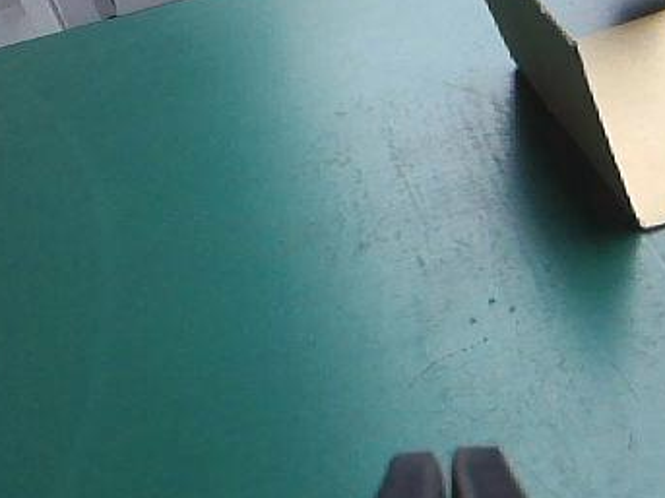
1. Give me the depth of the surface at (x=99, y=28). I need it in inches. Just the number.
29.2
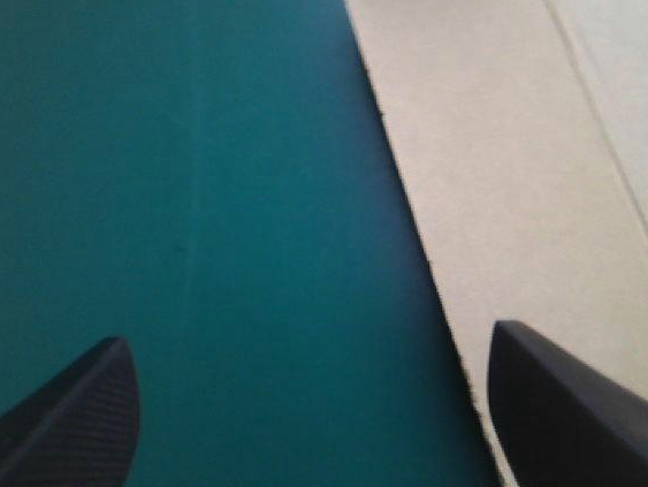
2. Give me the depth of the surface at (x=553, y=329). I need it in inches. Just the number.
10.4
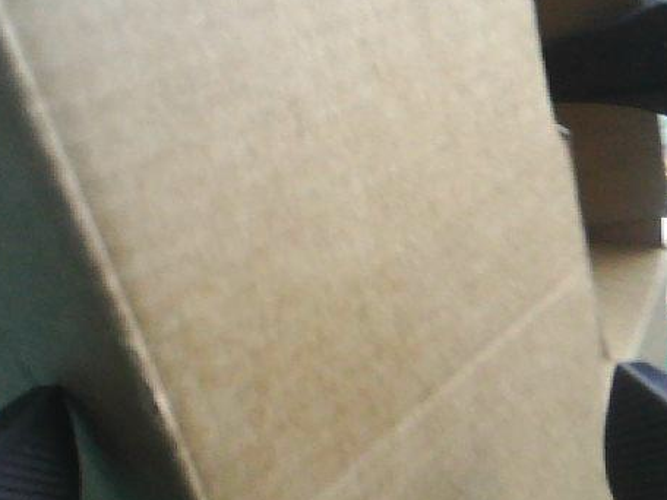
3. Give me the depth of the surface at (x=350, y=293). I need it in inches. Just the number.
4.7
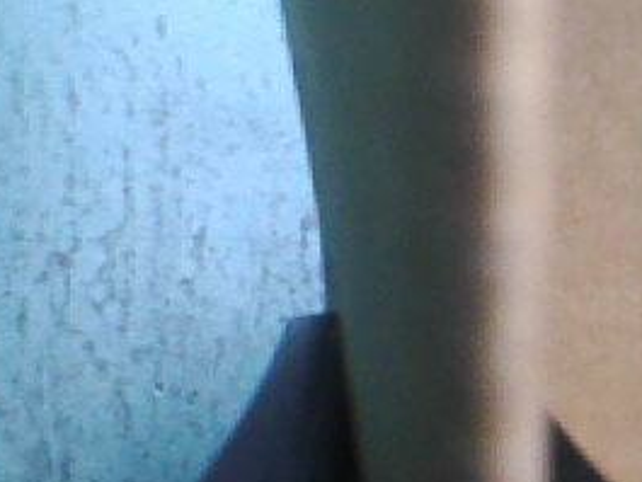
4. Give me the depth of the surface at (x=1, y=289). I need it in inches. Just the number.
13.9
